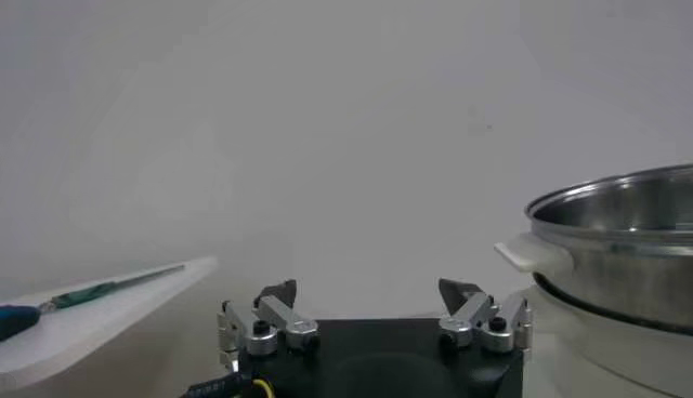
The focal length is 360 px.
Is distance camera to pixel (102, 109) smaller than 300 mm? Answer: no
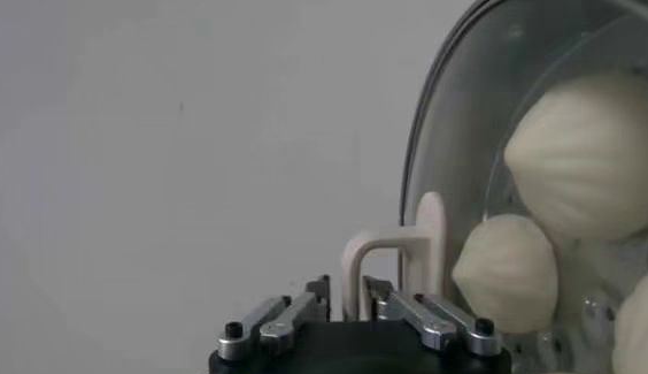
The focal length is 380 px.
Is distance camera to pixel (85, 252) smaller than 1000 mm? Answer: yes
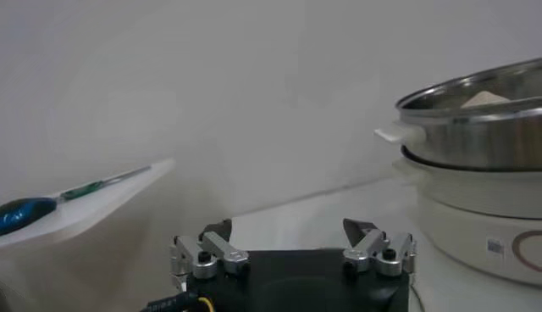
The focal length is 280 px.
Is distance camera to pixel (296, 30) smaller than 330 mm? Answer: no
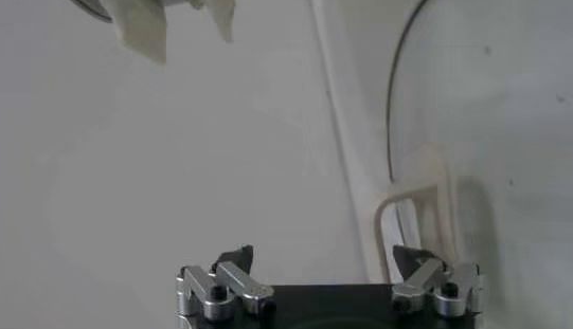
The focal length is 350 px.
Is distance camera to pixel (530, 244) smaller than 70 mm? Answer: no
